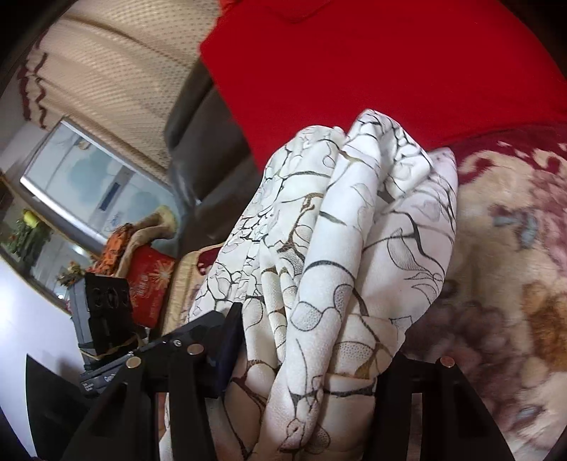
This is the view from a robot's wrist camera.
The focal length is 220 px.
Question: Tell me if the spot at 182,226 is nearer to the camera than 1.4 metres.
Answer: Yes.

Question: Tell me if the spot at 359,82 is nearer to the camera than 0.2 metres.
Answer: No.

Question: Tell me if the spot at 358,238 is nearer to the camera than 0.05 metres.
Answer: No.

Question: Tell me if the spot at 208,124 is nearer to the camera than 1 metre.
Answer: Yes.

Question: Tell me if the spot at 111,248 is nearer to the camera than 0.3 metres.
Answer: No.

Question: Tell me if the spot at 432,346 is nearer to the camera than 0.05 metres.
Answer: No.

